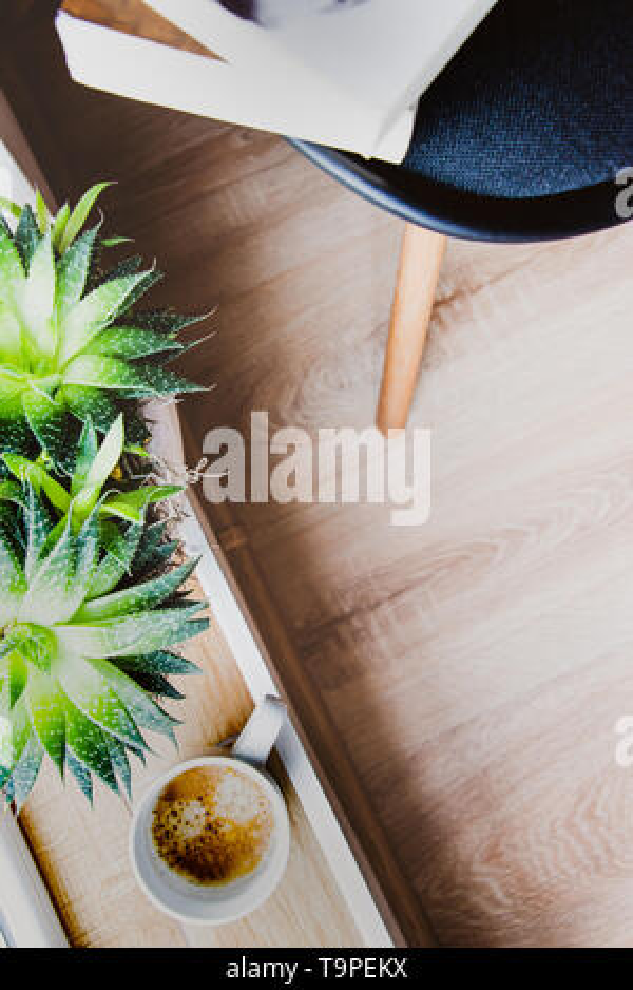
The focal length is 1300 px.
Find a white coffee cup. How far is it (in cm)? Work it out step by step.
Location: (241, 887)
Endpoints: (178, 919), (277, 699)
Span in the image = sqrt((277 - 178)**2 + (919 - 699)**2) = 241 px
True span ~ 12.4 cm
Depth = focal length * true span / span in the image = 1300 * 12.4 / 241 = 66.9 cm
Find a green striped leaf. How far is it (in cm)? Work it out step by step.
Location: (131, 634)
Endpoints: (62, 642), (207, 623)
Span in the image = sqrt((207 - 62)**2 + (642 - 623)**2) = 146 px
True span ~ 6.7 cm
Depth = focal length * true span / span in the image = 1300 * 6.7 / 146 = 59.7 cm
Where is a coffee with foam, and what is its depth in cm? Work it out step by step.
Location: (212, 826)
Endpoints: (155, 847), (269, 803)
Span in the image = sqrt((269 - 155)**2 + (847 - 803)**2) = 122 px
True span ~ 6.4 cm
Depth = focal length * true span / span in the image = 1300 * 6.4 / 122 = 68.2 cm
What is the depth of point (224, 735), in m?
0.73
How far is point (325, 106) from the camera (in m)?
0.59
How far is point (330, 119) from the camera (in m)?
0.59
